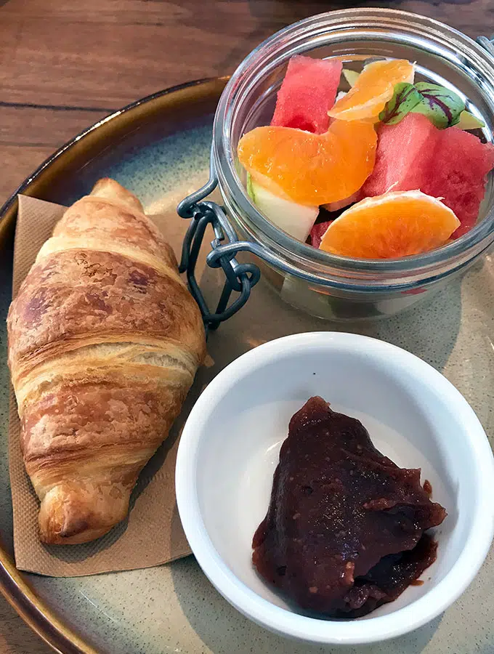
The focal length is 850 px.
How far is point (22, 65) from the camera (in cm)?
44.1
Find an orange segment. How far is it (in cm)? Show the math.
Position in the image: (391, 227)
Endpoints: (321, 240), (455, 216)
Size in pixels = sqrt((455 - 321)^2 + (240 - 216)^2) = 136 px
Actual size: about 4.8 cm
Depth = focal length * actual size / size in pixels = 850 * 4.8 / 136 = 30.0 cm
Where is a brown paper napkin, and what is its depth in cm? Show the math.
Position in the image: (154, 480)
Endpoints: (41, 201), (116, 567)
Size in pixels = sqrt((116 - 41)^2 + (567 - 201)^2) = 374 px
Actual size: about 14.1 cm
Depth = focal length * actual size / size in pixels = 850 * 14.1 / 374 = 32.0 cm
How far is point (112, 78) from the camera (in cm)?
43.3
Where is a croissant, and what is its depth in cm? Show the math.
Position in the image: (100, 362)
Endpoints: (77, 542), (118, 184)
Size in pixels = sqrt((118 - 77)^2 + (542 - 184)^2) = 360 px
Actual size: about 13.4 cm
Depth = focal length * actual size / size in pixels = 850 * 13.4 / 360 = 31.6 cm
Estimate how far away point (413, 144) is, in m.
0.312
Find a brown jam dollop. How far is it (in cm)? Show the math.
Position in the image: (341, 519)
Endpoints: (315, 397), (363, 615)
Size in pixels = sqrt((363 - 315)^2 + (615 - 397)^2) = 223 px
Actual size: about 7.6 cm
Depth = focal length * actual size / size in pixels = 850 * 7.6 / 223 = 29.0 cm
